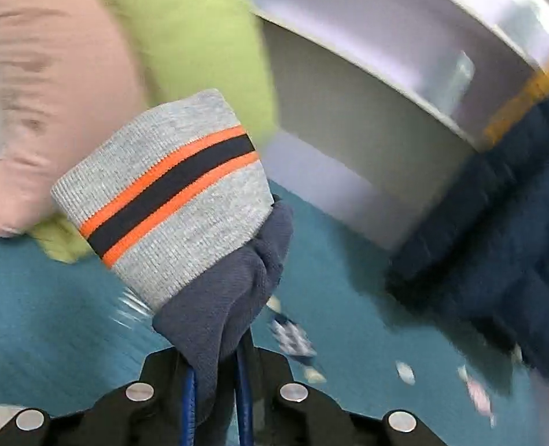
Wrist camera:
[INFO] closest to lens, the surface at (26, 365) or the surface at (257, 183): The surface at (257, 183).
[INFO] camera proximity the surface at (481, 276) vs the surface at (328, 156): The surface at (481, 276).
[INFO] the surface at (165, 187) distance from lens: 9.4 cm.
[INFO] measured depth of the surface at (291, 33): 75.1 cm.
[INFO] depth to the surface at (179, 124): 9.8 cm.
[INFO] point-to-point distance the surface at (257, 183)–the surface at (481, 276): 56.8 cm.
